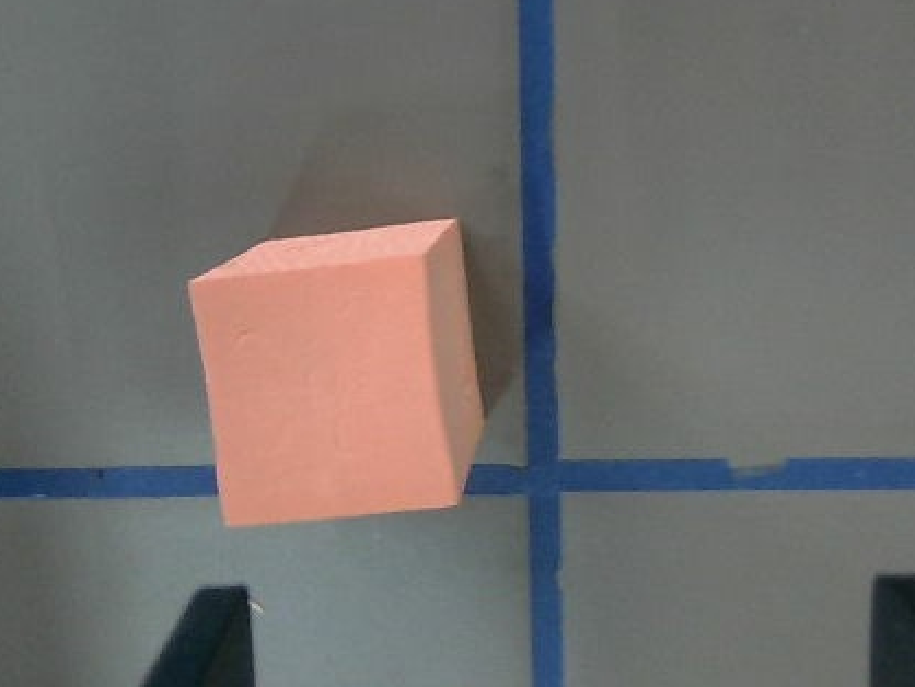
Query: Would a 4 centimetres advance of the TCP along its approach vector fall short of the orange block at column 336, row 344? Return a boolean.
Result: true
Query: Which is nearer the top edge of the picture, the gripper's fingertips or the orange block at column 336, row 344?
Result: the orange block at column 336, row 344
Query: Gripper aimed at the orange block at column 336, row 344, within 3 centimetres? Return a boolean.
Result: false
